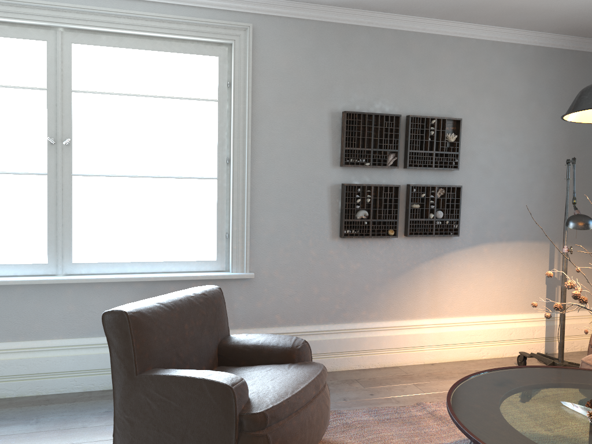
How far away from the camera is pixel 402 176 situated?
4068mm

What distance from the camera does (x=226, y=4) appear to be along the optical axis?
142 inches

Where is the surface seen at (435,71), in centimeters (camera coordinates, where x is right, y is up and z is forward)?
(111, 118, 411)

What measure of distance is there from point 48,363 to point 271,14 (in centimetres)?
285

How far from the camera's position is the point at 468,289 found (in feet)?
14.0

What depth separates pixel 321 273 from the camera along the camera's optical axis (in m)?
3.92

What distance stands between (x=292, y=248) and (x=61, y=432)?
1.89m

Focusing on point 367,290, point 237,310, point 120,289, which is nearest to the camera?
point 120,289

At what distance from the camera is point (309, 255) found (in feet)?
12.8

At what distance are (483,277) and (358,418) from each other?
1.90 metres

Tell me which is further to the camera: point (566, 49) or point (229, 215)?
point (566, 49)

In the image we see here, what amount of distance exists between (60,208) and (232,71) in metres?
1.51

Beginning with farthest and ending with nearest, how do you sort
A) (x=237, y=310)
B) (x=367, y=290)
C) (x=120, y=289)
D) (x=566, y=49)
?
(x=566, y=49) → (x=367, y=290) → (x=237, y=310) → (x=120, y=289)

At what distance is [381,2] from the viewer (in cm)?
367

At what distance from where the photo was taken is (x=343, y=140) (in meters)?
3.86

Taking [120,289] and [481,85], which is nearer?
[120,289]

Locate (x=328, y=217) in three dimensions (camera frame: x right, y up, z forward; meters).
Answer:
(0.24, 0.01, 3.91)

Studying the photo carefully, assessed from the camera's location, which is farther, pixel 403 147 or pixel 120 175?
pixel 403 147

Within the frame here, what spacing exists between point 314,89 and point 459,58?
50.4 inches

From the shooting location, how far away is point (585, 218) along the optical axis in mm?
2917

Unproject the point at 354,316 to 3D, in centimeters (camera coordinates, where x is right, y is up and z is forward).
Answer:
(45, -77, 401)

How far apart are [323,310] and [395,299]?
61 cm

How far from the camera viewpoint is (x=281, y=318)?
3850mm
